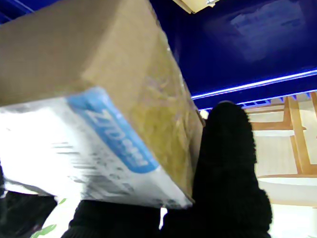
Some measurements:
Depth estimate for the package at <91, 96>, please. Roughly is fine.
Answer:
59 mm
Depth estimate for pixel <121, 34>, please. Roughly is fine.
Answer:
69 mm
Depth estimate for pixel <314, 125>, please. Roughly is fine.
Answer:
630 mm
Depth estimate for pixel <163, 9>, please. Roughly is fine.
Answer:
285 mm
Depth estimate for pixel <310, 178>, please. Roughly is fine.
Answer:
584 mm
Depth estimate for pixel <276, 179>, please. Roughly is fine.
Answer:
610 mm
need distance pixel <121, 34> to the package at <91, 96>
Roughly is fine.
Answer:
20 mm
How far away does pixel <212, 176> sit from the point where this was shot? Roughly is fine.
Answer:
103 mm
